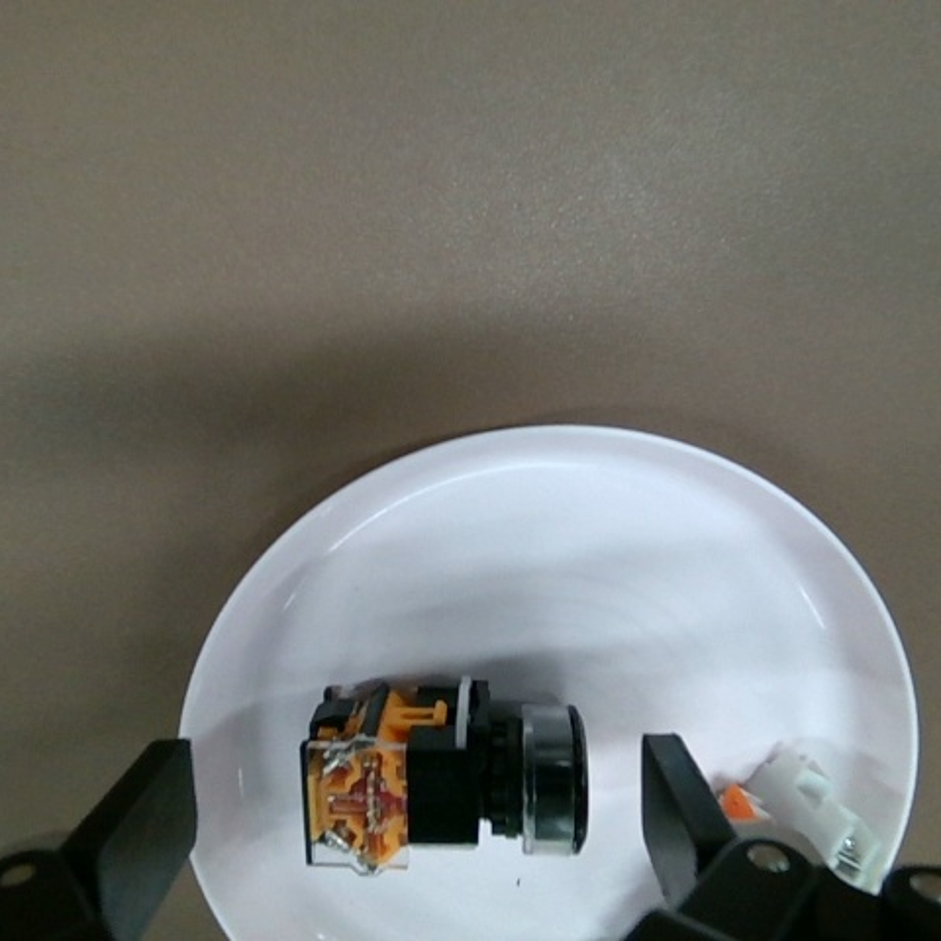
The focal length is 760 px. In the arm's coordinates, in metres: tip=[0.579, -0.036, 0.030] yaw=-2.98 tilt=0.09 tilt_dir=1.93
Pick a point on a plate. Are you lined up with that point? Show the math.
Plate: at (616, 573)
Spot straight below the gripper: (421, 672)
Offset right in the picture ≈ 0.050 m
Offset up in the picture ≈ 0.027 m
Picture right, in the arm's axes = (cos(yaw), sin(yaw)) = (cos(-2.98), sin(-2.98)) = (-0.987, -0.161)
Picture up, in the arm's axes = (-sin(yaw), cos(yaw)) = (0.161, -0.987)
Move = offset right × picture right + offset up × picture up = 0.050 × (-0.987, -0.161) + 0.027 × (0.161, -0.987) = (-0.045, -0.035) m
Goal = tip + move = (0.579, -0.036) + (-0.045, -0.035) = (0.534, -0.071) m
Distance to move = √((-0.045)² + (-0.035)²) = 0.057 m
Lined up (within 0.02 m)? 0.057 ≥ 0.02, so no
